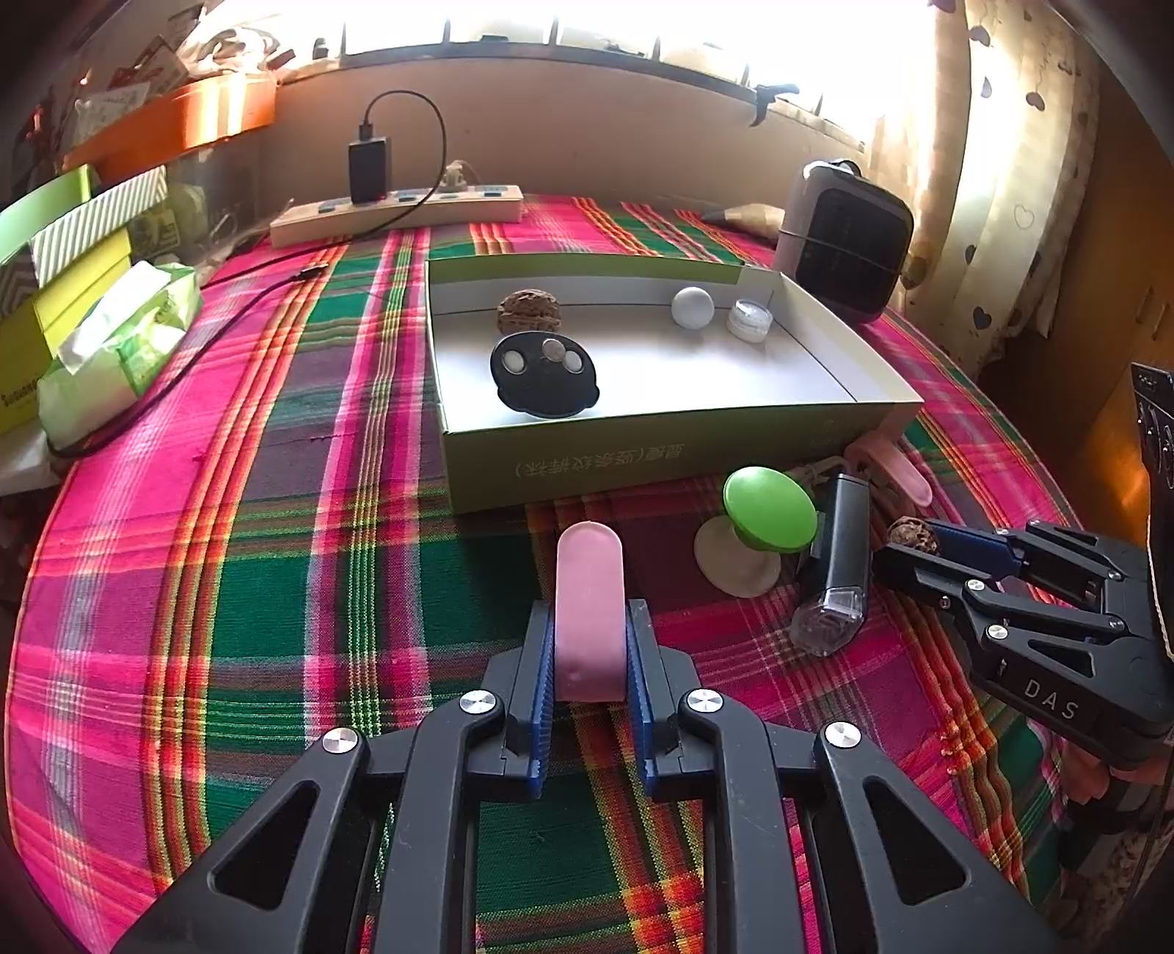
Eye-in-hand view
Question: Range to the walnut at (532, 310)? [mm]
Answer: Around 198 mm.

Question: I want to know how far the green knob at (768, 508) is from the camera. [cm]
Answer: Somewhere near 13.1 cm.

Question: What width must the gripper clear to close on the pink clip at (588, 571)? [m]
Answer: About 0.017 m.

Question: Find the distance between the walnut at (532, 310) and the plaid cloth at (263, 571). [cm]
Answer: About 16.0 cm.

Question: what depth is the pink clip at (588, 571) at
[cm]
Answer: Around 11.4 cm.

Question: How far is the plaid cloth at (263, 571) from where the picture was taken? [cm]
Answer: The plaid cloth at (263, 571) sits about 12.2 cm away.

